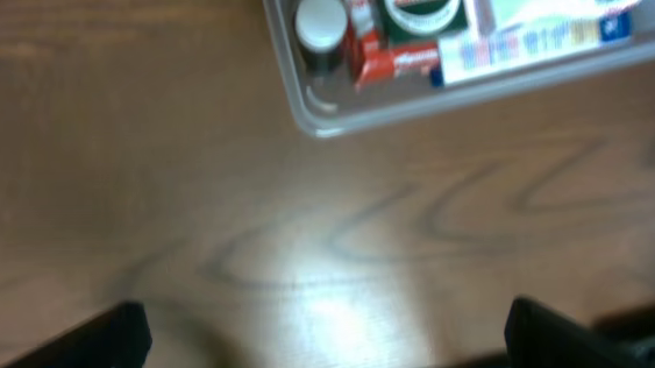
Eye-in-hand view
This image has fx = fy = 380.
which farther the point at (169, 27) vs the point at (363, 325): the point at (363, 325)
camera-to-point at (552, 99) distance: 14.2 in
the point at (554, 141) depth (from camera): 14.5 in
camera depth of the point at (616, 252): 15.6 in
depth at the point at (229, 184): 13.4 in
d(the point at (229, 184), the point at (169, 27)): 5.6 in
